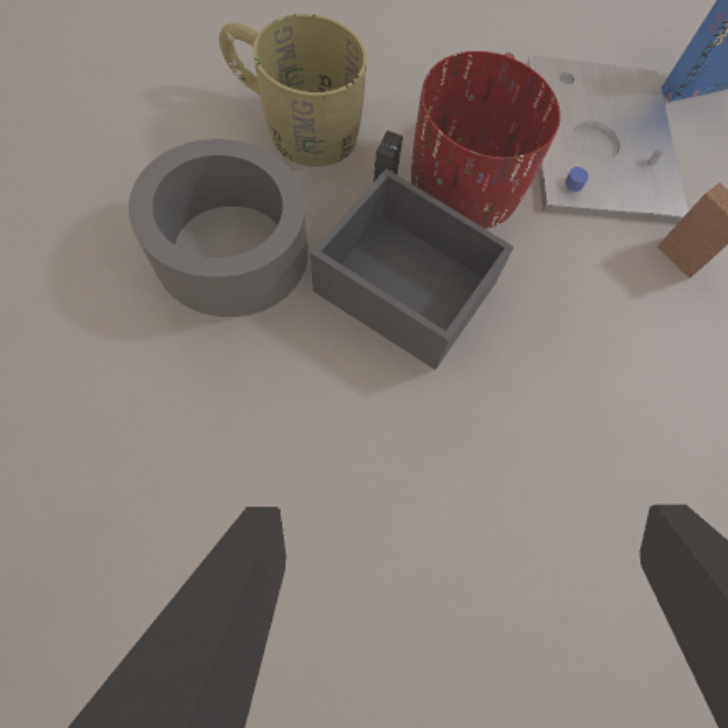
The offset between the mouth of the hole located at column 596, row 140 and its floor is 0.2 inches.
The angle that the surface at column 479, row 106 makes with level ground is 88 degrees.
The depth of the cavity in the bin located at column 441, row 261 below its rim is 1.6 inches.
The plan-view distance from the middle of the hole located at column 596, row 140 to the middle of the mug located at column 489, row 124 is 4.7 inches.
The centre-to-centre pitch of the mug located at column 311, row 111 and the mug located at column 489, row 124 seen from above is 4.9 inches.
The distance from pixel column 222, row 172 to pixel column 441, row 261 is 6.2 inches.
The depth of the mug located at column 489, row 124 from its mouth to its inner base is 2.8 inches.
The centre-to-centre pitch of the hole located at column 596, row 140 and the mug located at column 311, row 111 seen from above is 9.0 inches.
